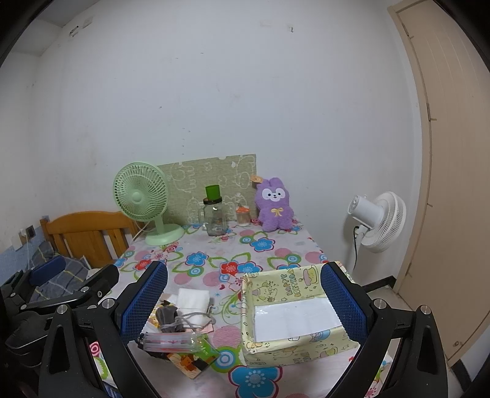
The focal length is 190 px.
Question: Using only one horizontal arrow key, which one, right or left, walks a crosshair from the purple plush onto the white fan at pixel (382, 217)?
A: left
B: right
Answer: B

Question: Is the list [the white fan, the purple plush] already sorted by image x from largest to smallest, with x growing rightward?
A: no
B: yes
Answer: B

